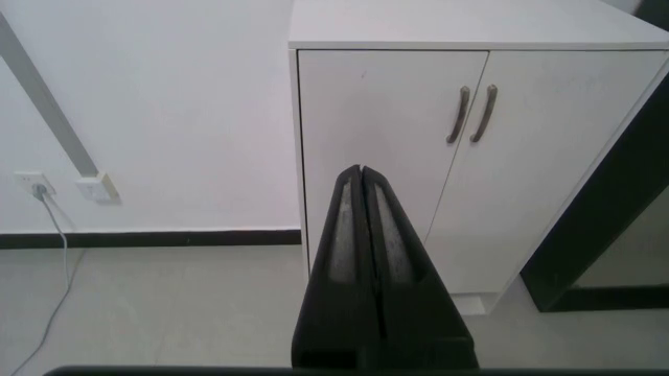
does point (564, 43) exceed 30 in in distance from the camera nope
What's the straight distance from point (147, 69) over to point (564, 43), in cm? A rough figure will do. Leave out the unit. 83
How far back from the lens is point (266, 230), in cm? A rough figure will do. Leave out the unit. 119
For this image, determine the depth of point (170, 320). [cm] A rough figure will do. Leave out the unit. 105
